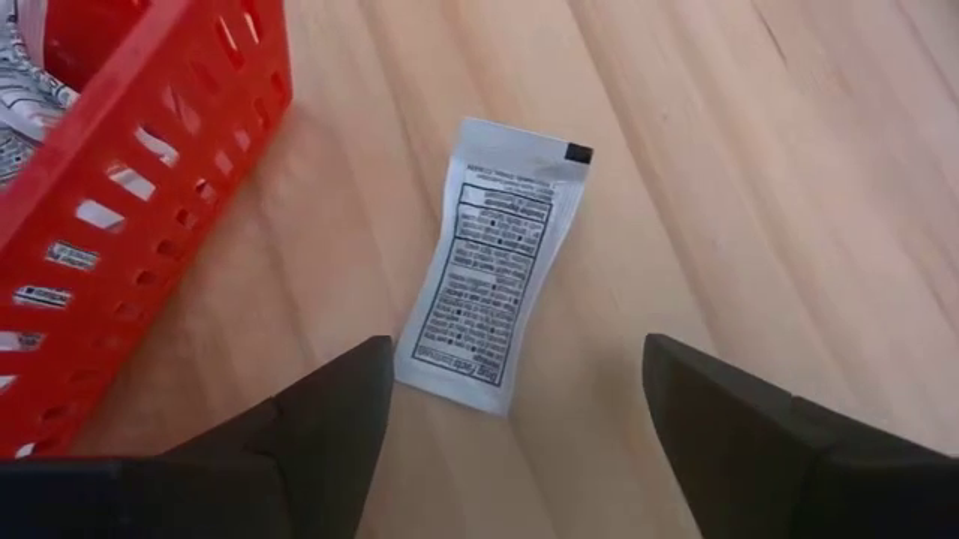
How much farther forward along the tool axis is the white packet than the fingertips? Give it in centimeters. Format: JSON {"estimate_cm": 1.2}
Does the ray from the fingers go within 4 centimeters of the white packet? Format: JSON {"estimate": true}
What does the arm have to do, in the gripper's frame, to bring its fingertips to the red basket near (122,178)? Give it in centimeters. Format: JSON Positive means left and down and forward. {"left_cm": 6.4, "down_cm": -4.3, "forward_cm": -2.3}
